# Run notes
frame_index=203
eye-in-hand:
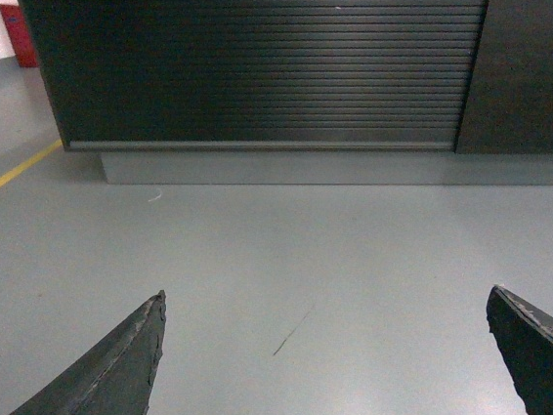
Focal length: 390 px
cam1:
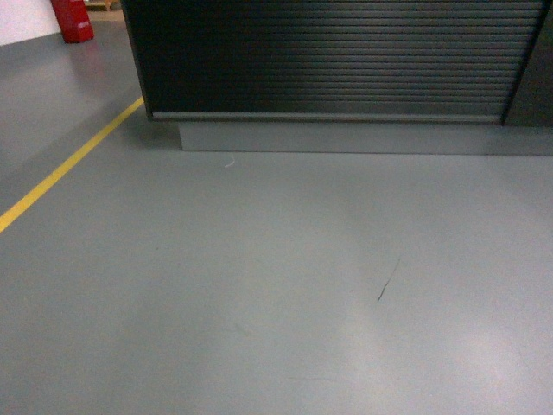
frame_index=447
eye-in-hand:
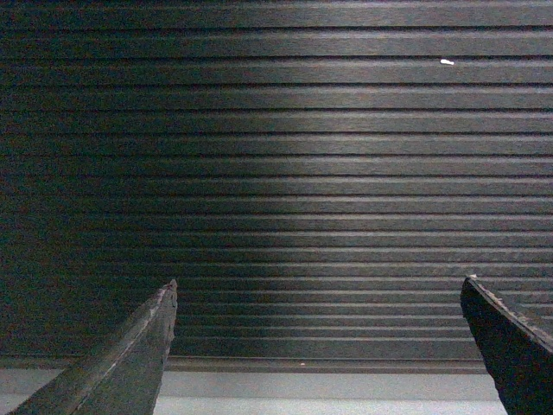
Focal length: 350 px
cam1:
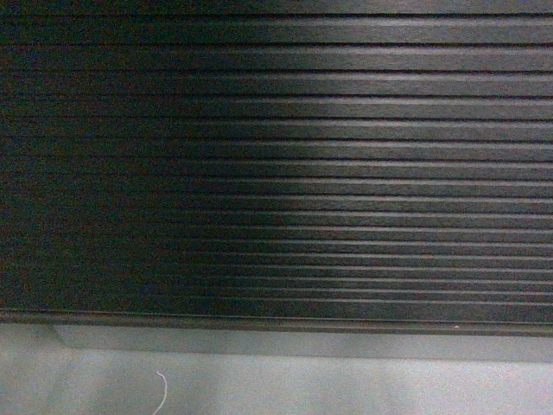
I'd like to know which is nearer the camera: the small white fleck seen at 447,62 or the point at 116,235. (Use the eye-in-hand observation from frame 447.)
small white fleck seen at 447,62

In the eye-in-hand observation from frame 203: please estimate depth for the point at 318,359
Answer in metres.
0.776

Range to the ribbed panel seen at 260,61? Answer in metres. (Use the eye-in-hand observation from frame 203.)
1.216

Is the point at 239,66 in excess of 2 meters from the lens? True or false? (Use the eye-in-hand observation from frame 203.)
False

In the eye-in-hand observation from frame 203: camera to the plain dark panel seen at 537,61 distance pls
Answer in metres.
1.156

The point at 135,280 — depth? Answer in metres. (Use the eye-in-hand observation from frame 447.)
0.439

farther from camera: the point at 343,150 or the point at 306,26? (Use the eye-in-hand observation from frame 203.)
point at 343,150

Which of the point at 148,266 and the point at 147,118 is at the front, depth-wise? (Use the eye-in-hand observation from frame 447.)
point at 147,118

